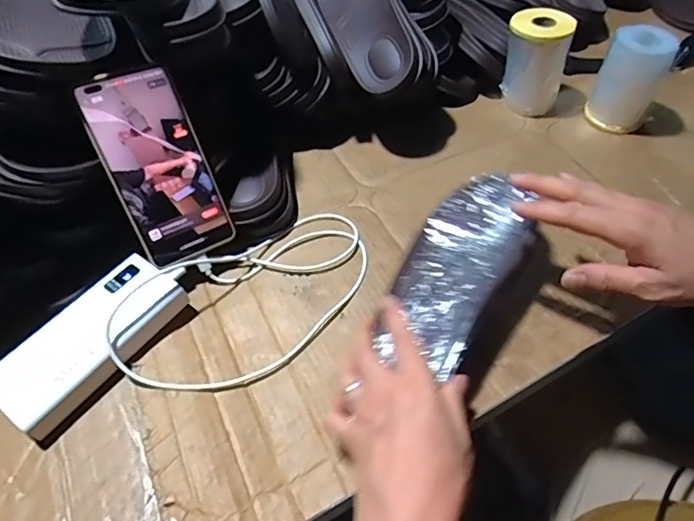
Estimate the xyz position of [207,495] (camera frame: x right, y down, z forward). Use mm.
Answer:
(-95, 161, 358)

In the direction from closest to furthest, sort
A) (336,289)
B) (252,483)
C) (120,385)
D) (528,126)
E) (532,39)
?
(252,483) < (120,385) < (336,289) < (532,39) < (528,126)

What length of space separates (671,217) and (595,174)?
228 millimetres

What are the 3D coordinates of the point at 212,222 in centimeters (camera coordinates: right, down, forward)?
(-12.3, -3.6, 45.9)

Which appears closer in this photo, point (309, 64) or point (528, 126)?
point (309, 64)

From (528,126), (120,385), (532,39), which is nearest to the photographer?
(120,385)

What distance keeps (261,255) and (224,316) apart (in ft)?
0.235

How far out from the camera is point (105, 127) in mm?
407

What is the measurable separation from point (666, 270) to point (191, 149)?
386 millimetres

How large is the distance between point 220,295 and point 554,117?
0.444m

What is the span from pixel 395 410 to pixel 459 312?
0.106m

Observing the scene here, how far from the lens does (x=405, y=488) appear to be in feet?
0.904

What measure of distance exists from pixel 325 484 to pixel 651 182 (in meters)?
0.451

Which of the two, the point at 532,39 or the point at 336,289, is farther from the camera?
the point at 532,39

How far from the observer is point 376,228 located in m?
0.500

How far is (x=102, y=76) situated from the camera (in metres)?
0.396

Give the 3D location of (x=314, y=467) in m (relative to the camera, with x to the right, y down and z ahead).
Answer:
(-0.022, 0.151, 0.372)

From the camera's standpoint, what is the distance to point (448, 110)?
0.612 metres

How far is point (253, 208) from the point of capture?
48.3cm

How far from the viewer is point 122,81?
1.326 feet

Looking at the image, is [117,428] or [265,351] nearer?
[117,428]

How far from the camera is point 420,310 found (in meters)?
0.397

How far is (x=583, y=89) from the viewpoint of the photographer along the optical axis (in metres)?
0.619
